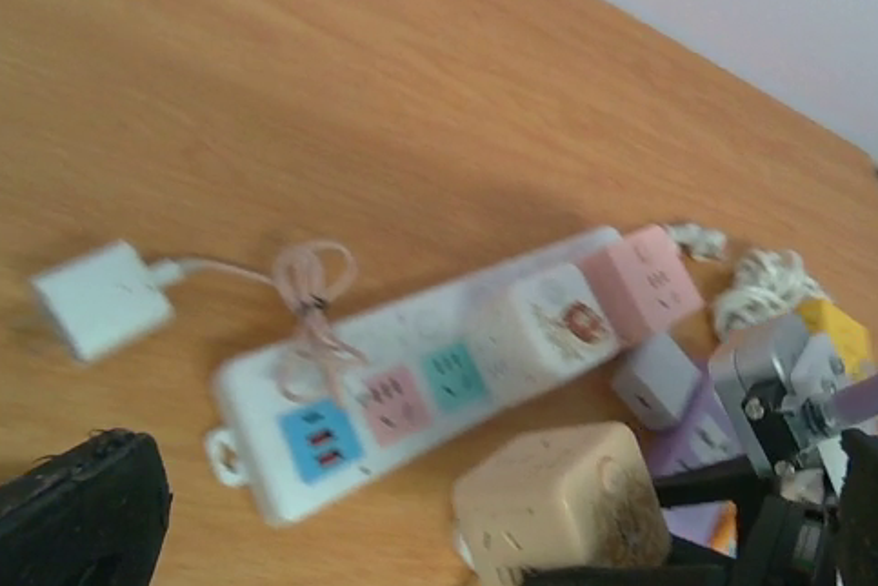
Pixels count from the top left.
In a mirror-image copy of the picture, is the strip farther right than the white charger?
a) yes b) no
b) no
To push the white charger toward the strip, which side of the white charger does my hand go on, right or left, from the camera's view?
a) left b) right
a) left
